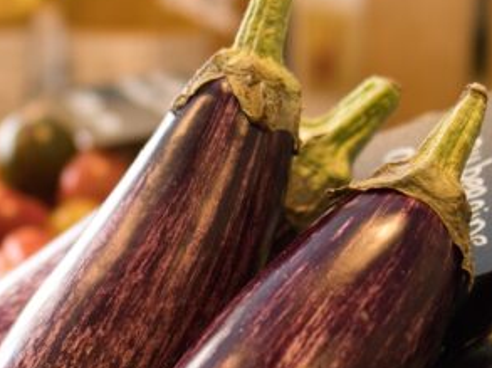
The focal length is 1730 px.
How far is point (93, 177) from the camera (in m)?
1.04
